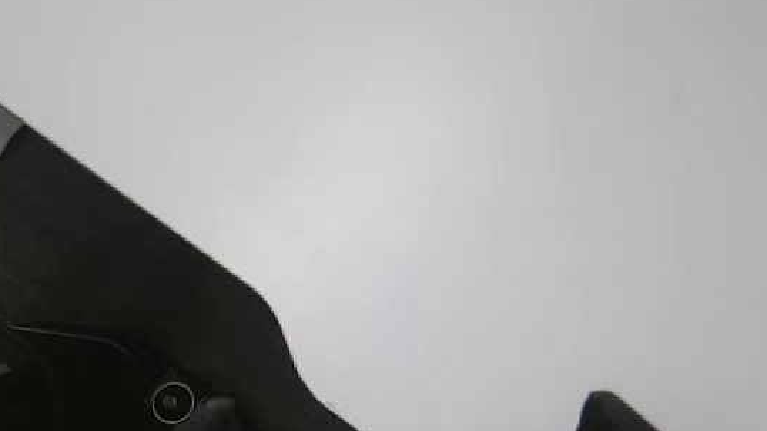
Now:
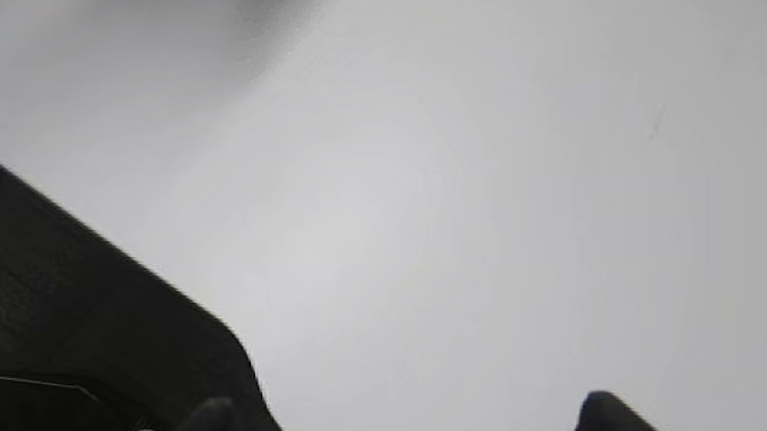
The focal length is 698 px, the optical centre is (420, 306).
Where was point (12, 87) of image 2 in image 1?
[44, 54]
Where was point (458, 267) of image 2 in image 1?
[477, 234]
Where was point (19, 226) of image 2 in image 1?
[46, 181]
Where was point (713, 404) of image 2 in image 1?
[723, 370]
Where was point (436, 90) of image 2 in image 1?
[459, 57]
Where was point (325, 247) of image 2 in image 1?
[348, 214]
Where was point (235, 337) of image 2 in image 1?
[263, 300]
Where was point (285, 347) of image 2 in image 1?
[310, 310]
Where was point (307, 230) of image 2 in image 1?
[330, 197]
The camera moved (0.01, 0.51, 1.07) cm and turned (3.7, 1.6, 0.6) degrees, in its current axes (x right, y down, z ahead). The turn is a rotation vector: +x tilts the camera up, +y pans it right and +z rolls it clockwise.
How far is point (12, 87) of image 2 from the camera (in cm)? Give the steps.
In image 1: (44, 54)
Lens distortion: small
With the camera's turn undone = (44, 54) rotated by (-3.7, -1.6, -0.6) degrees = (24, 104)
Shift in y = 104 − 87 = 17 px
Pixels from centre = 104 − 306 = -202 px
Depth = (focal length × move down − pixels from centre × move ahead) / shift = (698 × 0.51 − (-202) × 1.07) / 17 = (355.98 − (-216.14)) / 17 = 572.12 / 17 = 33.7 cm
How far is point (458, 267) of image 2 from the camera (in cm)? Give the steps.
In image 1: (477, 234)
Lens distortion: small
With the camera's turn undone = (477, 234) rotated by (-3.7, -1.6, -0.6) degrees = (457, 279)
Shift in y = 279 − 267 = 12 px
Pixels from centre = 279 − 306 = -27 px
Depth = (focal length × move down − pixels from centre × move ahead) / shift = (698 × 0.51 − (-27) × 1.07) / 12 = (355.98 − (-28.89)) / 12 = 384.87 / 12 = 32.1 cm
